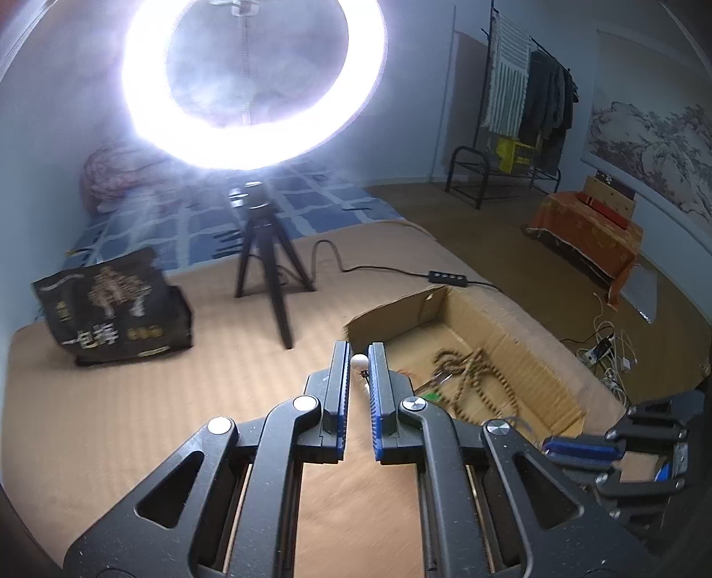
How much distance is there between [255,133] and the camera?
0.228 meters

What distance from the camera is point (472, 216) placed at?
1564 mm

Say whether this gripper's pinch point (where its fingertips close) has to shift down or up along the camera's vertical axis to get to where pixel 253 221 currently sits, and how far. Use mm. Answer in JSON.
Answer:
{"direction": "up", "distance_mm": 102}

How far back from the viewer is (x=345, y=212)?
0.687 m

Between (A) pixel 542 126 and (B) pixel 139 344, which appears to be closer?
(B) pixel 139 344

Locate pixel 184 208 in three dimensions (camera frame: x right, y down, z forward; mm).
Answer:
(-516, -217, 684)

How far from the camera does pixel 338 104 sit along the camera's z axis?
0.760 feet

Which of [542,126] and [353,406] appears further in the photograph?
[542,126]

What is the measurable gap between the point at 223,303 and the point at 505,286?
1.048 meters

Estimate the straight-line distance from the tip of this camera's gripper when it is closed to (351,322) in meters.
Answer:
0.158

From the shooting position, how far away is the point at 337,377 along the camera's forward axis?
0.092 meters

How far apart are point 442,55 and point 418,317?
204.2cm

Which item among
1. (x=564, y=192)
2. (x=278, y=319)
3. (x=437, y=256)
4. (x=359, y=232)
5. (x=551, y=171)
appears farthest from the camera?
(x=551, y=171)

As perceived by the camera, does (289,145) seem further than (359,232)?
No

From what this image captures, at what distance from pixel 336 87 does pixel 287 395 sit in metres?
0.327

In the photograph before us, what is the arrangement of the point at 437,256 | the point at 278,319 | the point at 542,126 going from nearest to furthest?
1. the point at 278,319
2. the point at 437,256
3. the point at 542,126

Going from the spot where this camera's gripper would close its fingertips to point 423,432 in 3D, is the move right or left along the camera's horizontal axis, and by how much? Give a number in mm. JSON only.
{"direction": "right", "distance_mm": 19}

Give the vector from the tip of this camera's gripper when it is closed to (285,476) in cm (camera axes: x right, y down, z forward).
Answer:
(-1.6, 1.0, -8.1)

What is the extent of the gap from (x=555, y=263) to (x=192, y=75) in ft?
5.365

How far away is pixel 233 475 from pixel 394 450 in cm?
4.6

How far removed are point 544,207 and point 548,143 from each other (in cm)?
102.6

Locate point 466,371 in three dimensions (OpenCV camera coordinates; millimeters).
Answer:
(127, 105, 289)

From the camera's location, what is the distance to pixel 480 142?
1.913 m

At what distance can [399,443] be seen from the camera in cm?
6.6

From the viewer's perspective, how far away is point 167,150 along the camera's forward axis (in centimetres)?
19.9

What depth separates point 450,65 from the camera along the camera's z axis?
4.850 feet

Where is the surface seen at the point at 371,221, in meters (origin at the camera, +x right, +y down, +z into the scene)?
(0.036, -0.142, 0.648)
